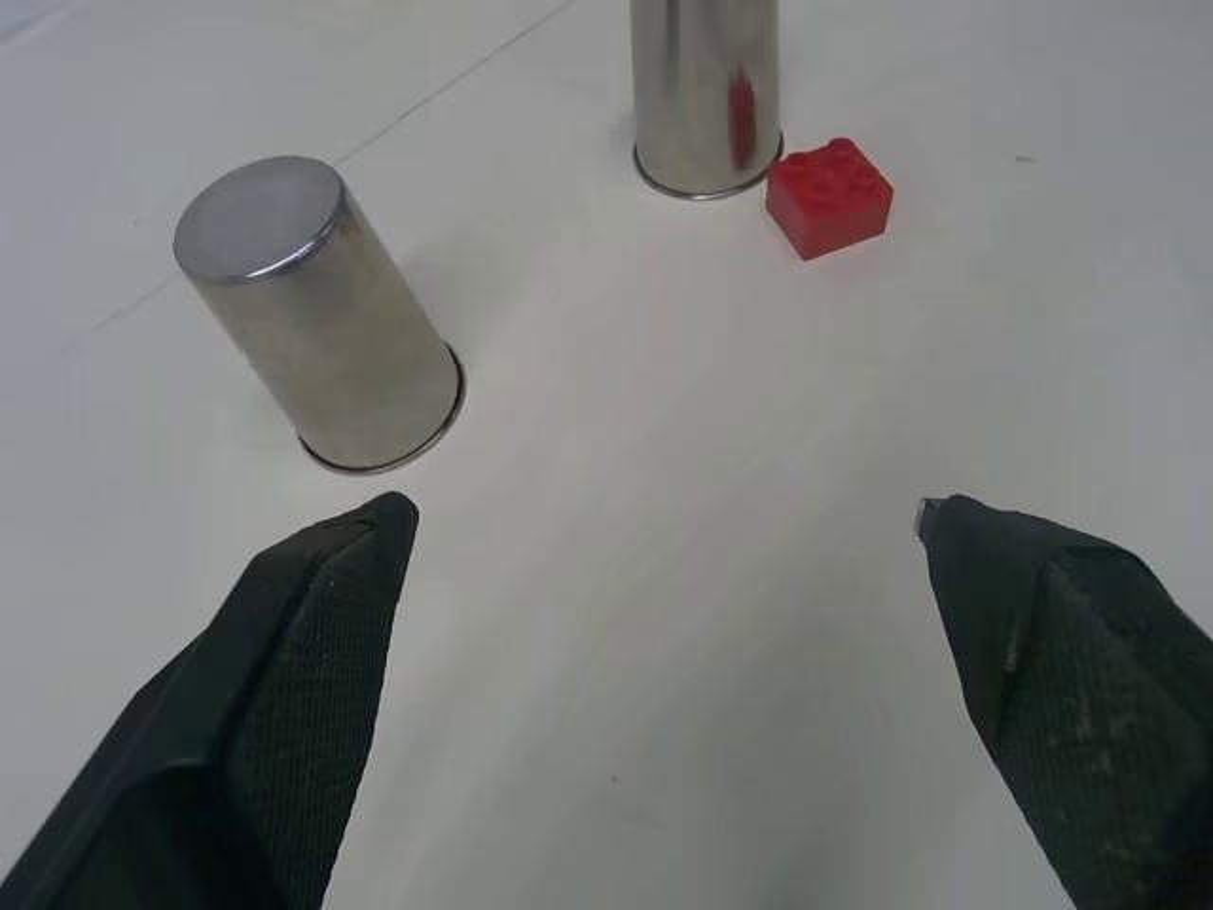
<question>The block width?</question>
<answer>approx. 3.7 centimeters</answer>
